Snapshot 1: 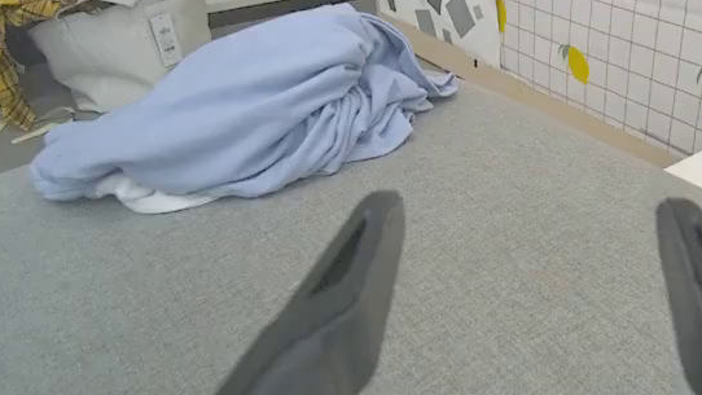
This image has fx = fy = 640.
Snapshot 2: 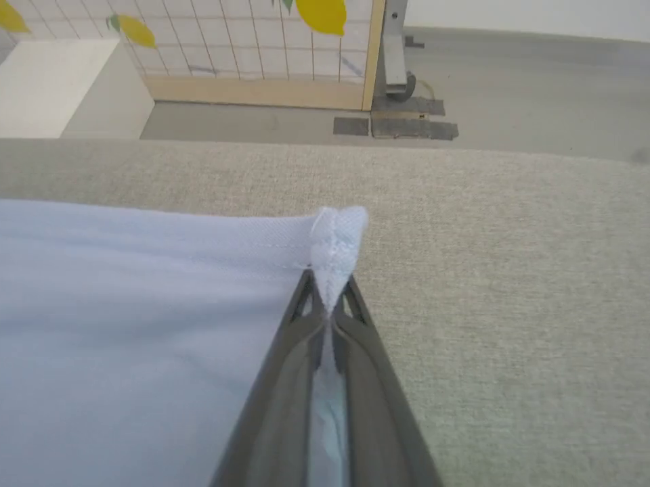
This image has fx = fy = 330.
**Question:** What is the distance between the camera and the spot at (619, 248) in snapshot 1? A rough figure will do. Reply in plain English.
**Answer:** About 339 mm from the camera.

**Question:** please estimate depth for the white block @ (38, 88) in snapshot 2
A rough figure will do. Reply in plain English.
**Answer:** It's roughly 546 mm from the lens.

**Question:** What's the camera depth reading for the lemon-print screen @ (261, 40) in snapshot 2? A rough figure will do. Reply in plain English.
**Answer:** Estimated at 590 mm.

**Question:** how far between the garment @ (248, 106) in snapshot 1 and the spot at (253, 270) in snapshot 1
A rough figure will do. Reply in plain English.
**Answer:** About 110 mm.

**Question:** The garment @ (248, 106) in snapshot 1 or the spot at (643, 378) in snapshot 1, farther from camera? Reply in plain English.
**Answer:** The garment @ (248, 106) in snapshot 1 is the farther one.

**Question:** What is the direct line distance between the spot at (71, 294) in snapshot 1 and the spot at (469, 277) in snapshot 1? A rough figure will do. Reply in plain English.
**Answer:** ~213 mm

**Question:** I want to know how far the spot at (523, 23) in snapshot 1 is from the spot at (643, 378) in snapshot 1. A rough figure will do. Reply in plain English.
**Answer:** Around 1056 mm.

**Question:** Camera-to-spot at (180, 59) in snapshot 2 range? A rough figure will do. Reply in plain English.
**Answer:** Somewhere near 634 mm.

